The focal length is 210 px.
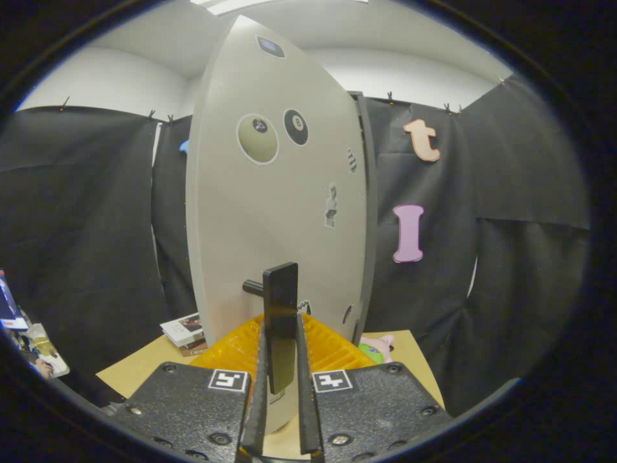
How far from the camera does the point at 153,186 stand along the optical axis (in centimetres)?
93.7

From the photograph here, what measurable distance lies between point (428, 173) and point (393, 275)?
60.7cm

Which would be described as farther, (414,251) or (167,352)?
(414,251)

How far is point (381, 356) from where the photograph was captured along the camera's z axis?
0.547 metres

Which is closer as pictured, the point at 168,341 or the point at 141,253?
the point at 168,341

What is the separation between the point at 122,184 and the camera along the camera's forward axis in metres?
0.734

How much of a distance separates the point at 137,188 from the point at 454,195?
1696mm

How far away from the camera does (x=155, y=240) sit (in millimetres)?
978

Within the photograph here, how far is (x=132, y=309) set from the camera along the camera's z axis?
751 mm

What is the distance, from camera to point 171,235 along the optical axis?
0.971 meters

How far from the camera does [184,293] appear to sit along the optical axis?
1008 mm

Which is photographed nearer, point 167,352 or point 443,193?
point 167,352

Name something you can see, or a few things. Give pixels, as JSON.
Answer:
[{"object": "black bar handle", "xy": [281, 308]}, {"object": "shoe cabinet door", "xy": [274, 212]}, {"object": "tan table", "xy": [146, 370]}]

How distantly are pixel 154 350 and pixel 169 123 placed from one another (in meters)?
1.485

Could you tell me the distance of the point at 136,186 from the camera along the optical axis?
823 millimetres

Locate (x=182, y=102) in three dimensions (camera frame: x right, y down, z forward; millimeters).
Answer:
(-991, -1257, 1136)

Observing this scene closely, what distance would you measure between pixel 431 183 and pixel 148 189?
152.9cm

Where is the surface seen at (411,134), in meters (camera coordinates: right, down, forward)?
(0.552, -0.566, 0.859)
